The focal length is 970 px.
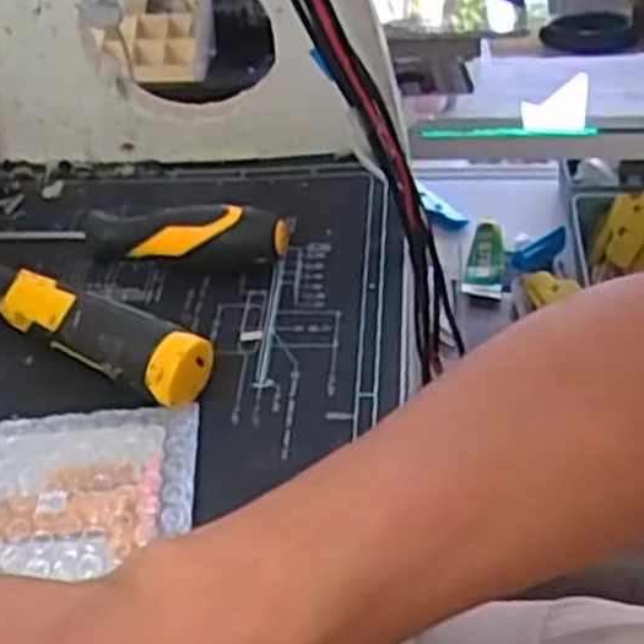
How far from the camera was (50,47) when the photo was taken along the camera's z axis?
484mm

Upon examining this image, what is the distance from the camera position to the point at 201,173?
1.731ft

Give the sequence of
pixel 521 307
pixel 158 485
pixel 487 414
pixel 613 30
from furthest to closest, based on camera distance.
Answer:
pixel 521 307 → pixel 613 30 → pixel 158 485 → pixel 487 414

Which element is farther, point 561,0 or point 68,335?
point 561,0

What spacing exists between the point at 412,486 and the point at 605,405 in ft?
0.241

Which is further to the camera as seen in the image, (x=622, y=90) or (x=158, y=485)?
(x=622, y=90)

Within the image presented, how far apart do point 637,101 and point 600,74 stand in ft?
0.241

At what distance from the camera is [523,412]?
0.331 meters

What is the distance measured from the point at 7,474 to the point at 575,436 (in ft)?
0.721

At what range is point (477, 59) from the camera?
35.18 inches

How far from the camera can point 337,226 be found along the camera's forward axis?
49.2cm

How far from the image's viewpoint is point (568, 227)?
1139 millimetres

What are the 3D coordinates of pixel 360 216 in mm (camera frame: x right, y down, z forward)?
(19, -54, 494)

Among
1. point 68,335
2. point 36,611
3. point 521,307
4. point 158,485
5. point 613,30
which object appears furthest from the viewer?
point 521,307

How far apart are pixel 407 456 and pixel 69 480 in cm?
14.3

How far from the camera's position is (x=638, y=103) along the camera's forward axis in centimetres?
99.1

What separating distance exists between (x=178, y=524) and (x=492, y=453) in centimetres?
12.4

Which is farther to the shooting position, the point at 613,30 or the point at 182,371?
the point at 613,30

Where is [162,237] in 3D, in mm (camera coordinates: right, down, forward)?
(-77, -41, 462)

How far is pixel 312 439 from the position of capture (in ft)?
1.335

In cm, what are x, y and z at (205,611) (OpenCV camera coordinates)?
(-3.2, 7.8, 27.6)

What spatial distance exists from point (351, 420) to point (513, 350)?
0.307ft

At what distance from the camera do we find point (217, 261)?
46.5 cm
